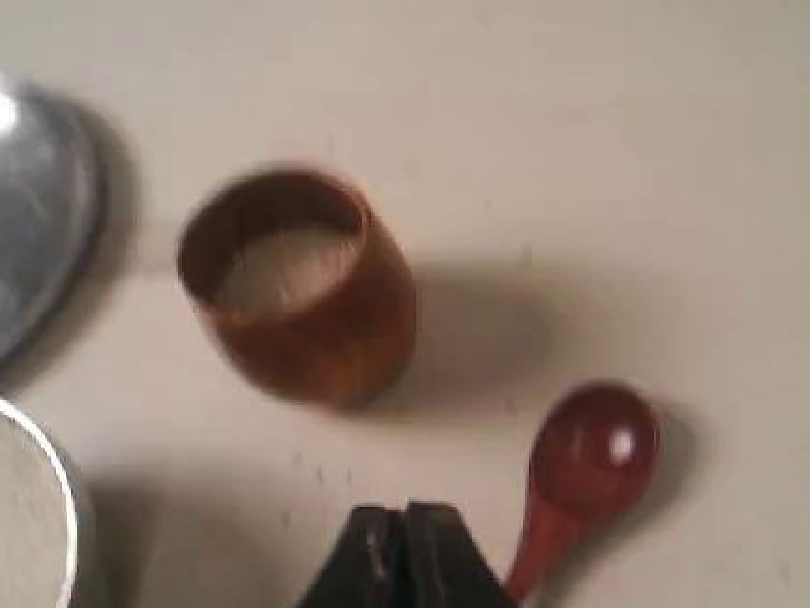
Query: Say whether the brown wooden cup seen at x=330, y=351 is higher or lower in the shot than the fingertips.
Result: higher
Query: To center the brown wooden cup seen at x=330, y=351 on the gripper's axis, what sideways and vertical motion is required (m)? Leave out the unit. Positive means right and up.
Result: [-0.023, -0.039]
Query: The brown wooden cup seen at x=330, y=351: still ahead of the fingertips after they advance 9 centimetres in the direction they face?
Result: yep
